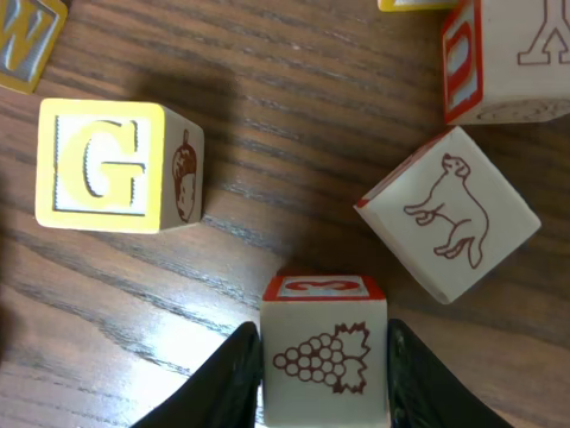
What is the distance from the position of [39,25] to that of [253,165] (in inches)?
2.86

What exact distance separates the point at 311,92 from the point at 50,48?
8.1 centimetres

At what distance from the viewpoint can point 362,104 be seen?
0.375 ft

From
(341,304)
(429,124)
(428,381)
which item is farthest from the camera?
(429,124)

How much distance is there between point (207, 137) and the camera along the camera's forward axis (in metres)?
0.12

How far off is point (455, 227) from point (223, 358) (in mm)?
56

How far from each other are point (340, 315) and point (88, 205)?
6.2 centimetres

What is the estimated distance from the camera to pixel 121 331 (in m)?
0.12

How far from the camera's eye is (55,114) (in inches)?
3.63

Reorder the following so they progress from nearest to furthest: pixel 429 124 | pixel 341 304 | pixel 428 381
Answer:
1. pixel 428 381
2. pixel 341 304
3. pixel 429 124

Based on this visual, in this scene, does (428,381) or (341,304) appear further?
(341,304)

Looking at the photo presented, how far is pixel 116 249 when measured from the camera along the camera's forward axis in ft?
0.41

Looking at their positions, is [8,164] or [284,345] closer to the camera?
[284,345]

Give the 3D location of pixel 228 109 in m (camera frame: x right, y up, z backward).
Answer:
(-0.017, 0.032, -0.119)

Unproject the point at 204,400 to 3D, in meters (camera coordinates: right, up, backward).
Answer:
(-0.012, -0.029, -0.060)

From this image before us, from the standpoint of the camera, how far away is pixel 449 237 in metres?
0.08

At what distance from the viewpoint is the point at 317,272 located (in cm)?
11.8

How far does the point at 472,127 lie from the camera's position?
0.11 meters

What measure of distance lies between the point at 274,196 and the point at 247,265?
0.02 metres

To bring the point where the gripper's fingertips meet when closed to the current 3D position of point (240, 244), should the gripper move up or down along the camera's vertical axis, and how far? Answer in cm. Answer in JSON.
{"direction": "up", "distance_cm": 2.5}

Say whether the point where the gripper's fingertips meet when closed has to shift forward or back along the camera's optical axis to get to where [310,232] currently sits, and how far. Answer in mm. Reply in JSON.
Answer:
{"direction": "forward", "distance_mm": 23}

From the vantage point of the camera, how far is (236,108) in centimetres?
11.8

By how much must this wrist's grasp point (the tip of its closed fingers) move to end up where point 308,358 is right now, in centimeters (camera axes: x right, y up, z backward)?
(-0.2, 0.2, 0.7)

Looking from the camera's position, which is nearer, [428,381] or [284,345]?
[428,381]

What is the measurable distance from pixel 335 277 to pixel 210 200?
1.75 inches

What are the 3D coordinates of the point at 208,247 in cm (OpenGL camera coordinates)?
(-2.3, -1.0, -12.1)

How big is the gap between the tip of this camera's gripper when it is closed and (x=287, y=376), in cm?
1.0
